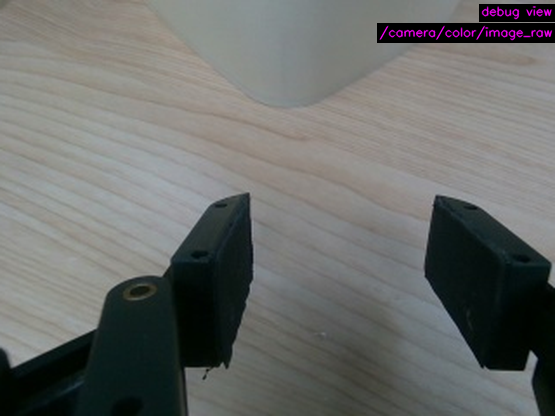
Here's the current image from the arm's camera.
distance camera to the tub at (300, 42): 138mm
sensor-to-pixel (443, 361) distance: 113mm
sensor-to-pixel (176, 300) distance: 73mm
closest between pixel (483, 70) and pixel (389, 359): pixel (389, 359)
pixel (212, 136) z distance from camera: 162mm
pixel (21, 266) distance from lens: 135mm
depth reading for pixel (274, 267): 131mm
